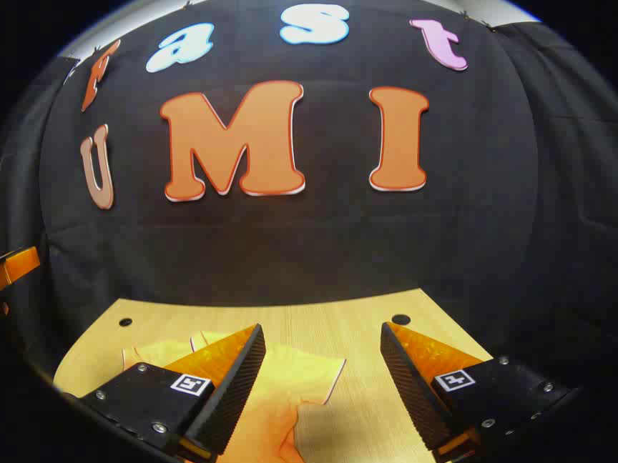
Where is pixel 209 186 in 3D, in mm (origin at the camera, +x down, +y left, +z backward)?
(-123, 243, -515)

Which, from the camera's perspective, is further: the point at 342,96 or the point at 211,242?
the point at 211,242

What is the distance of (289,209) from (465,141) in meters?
0.55

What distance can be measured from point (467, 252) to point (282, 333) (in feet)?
2.14

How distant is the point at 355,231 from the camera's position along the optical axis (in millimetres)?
584

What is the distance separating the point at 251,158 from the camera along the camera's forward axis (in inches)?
19.29

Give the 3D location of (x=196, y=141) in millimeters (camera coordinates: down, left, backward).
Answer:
(-242, 272, -464)

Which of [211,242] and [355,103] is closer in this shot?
[355,103]

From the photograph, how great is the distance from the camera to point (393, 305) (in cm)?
63.8

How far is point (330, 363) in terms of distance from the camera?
1.413 ft

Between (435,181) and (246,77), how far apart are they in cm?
57.3

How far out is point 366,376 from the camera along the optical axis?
1.243 feet

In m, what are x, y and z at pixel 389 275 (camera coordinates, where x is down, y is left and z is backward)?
(0.152, -0.243, -0.655)

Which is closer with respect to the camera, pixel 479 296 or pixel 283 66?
pixel 283 66

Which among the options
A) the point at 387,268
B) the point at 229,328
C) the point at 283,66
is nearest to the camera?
the point at 283,66

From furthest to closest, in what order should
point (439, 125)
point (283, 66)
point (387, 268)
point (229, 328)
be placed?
1. point (387, 268)
2. point (229, 328)
3. point (439, 125)
4. point (283, 66)

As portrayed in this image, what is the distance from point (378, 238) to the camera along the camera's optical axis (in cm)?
59.7

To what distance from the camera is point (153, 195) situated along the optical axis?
0.51 meters

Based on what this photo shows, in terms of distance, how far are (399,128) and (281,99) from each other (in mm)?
293

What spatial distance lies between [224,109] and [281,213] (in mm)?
324

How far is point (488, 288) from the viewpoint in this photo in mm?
582

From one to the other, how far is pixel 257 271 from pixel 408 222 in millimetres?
445

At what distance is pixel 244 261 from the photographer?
0.60 meters
